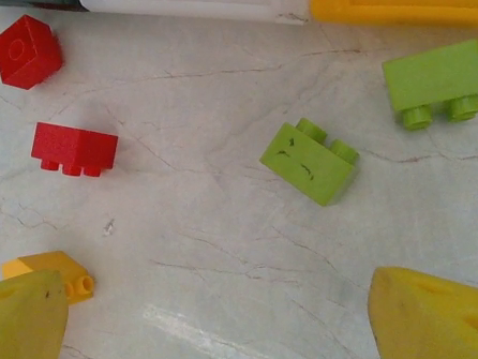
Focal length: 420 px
Which way must you shift to be aligned with the green lego at pixel <446, 77>: left or right?
Right.
Going 1.1 in along the direction the fingers point: short of the green lego at pixel <446, 77> still? Reply YES or NO.
YES.
My hand camera: how far up or down to the green lego at pixel <446, 77> from my aim, in inches?
Up by 1.0 in.
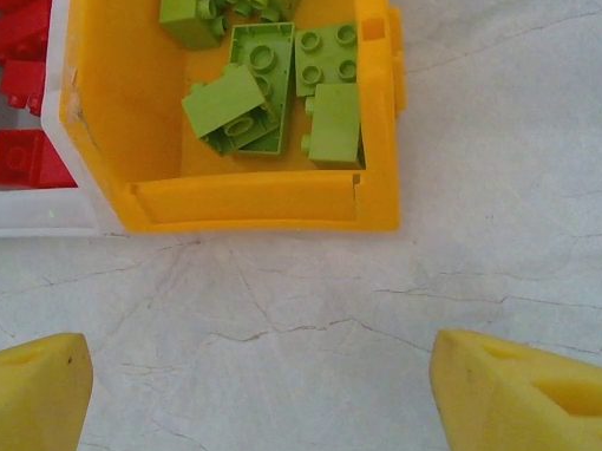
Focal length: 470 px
Which way must you shift to be aligned with the green brick at pixel <229, 111>: left or right?
Left.
Going 6.1 in along the direction the fingers point: short of the green brick at pixel <229, 111> still? Reply YES or NO.
NO.
My hand camera: how far up or down to the lime green lego at pixel <192, 19> from my aim, in inches?
Up by 1.8 in.
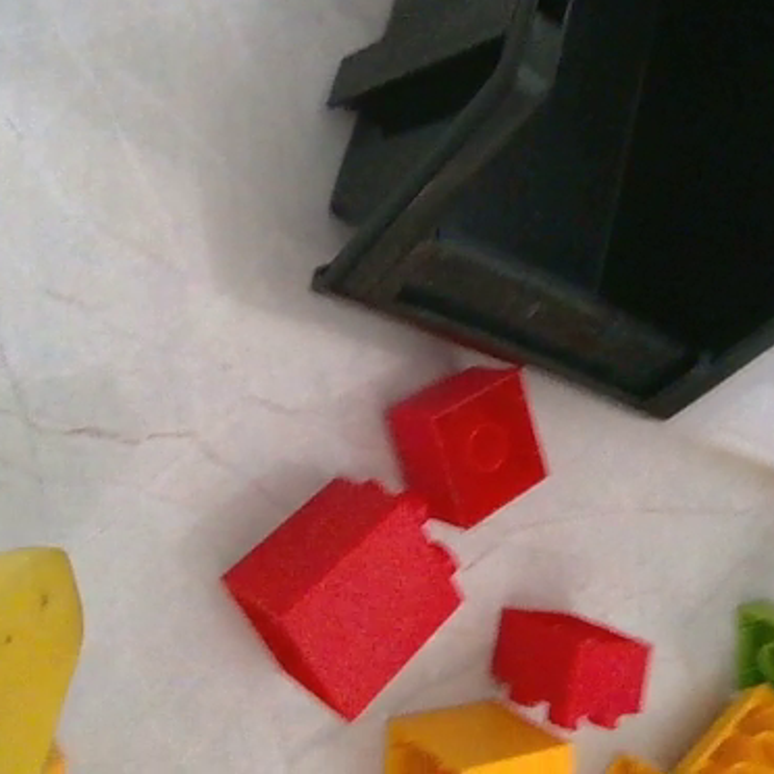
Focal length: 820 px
Which way must you shift to be aligned with the black bin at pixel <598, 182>: left or right?
Right.
Going 3.4 in along the direction the fingers point: short of the black bin still? Reply YES or NO.
YES.
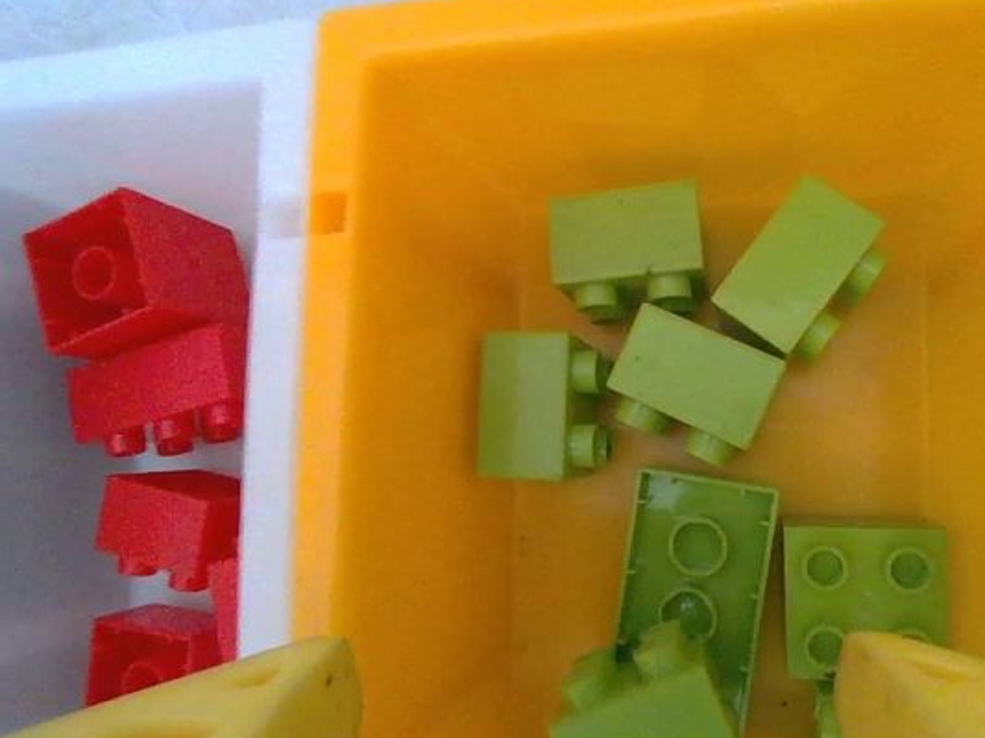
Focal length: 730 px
Which way must you shift to be aligned with the orange container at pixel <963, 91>: left or right?
Right.
Going 1 in along the direction the fingers point: short of the green brick at pixel <852, 578> still? Reply YES or NO.
YES.
